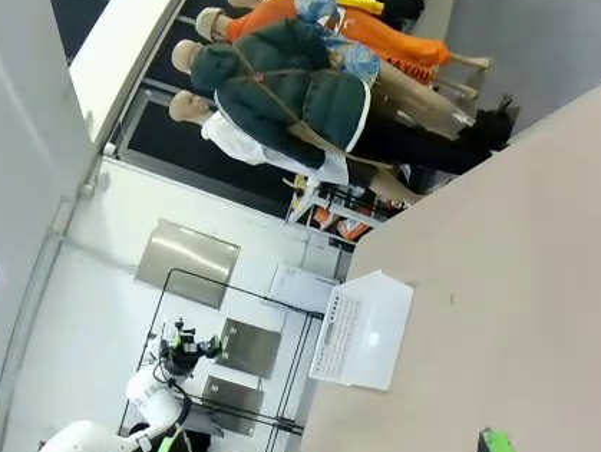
The real-world distance between the spot at (528, 3) and the spot at (565, 85) is approximately 91 centimetres.
The z-distance from the camera to the spot at (230, 406) is 407 centimetres.
The spot at (528, 3) lies at roughly 269 centimetres from the camera.
In the real scene, the spot at (266, 83) and the spot at (330, 53) are separated by 46 centimetres, point to point.
The spot at (565, 85) is at a depth of 210 centimetres.
The camera sees the spot at (330, 53) at a depth of 242 centimetres.
The spot at (342, 389) has a depth from the camera of 106 centimetres.
